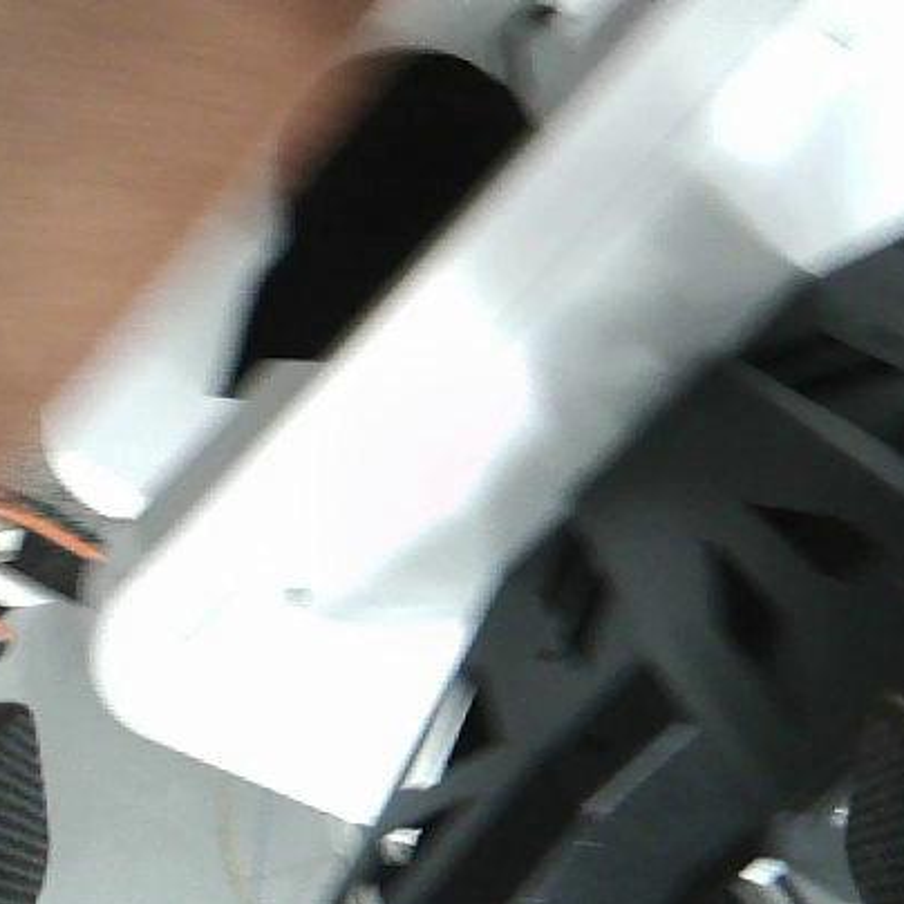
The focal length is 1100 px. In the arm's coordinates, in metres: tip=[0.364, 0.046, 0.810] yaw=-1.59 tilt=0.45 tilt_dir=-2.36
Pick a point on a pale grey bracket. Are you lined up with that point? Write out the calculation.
Pale grey bracket: pixel (408, 448)
Where the gripper would land: (124, 22)
Offset right in the picture ≈ 0.084 m
Offset up in the picture ≈ -0.163 m
Picture right, in the arm's axes = (cos(yaw), sin(yaw)) = (cos(-1.59), sin(-1.59)) = (-0.019, -1.000)
Picture up, in the arm's axes = (-sin(yaw), cos(yaw)) = (1.000, -0.019)
Move = offset right × picture right + offset up × picture up = 0.084 × (-0.019, -1.000) + (-0.163) × (1.000, -0.019) = (-0.165, -0.081) m
New position = tip + move = (0.364, 0.046) + (-0.165, -0.081) = (0.199, -0.035) m
Length of the move = √((-0.165)² + (-0.081)²) = 0.184 m
Lined up (within 0.02 m)? 0.184 ≥ 0.02, so no
